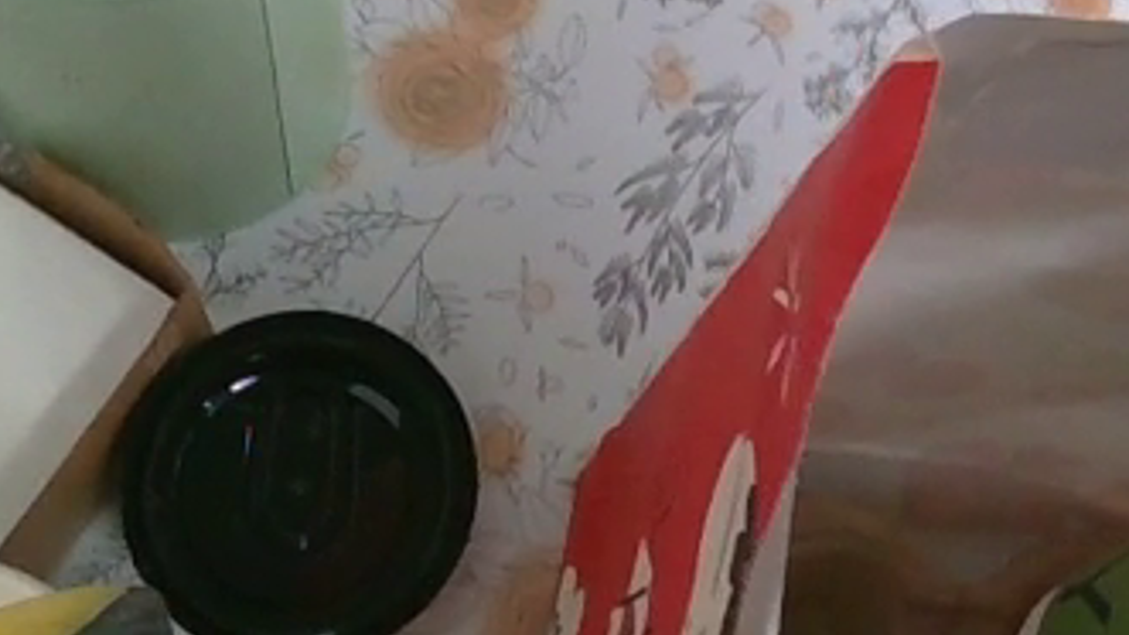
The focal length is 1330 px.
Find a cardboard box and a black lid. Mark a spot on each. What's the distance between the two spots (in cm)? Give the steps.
Cardboard box: pixel (69, 500), depth ≈ 33.3 cm
Black lid: pixel (298, 448), depth ≈ 36.3 cm
Difference across the image ≈ 5.0 cm
Depth difference = 36.3 - 33.3 = 3.0 cm
Total distance = √(difference across the image² + depth difference²) = √(5.0² + 3.0²) = 5.8 cm
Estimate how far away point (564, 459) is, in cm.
39.6
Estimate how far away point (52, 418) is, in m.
0.333
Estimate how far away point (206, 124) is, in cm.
34.8
